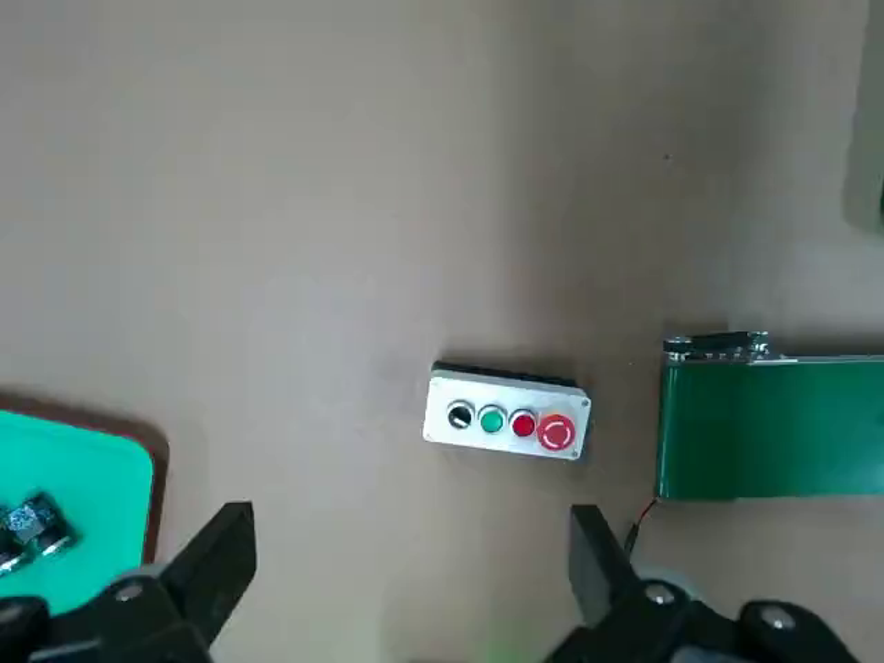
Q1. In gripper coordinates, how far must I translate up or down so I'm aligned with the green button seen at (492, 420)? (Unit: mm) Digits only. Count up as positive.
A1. -83

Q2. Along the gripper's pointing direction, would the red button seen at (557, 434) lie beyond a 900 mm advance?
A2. no

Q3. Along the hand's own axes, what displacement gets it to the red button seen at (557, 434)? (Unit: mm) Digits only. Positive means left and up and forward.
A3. -116, -95, 381

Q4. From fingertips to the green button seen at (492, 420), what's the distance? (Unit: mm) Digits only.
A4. 403

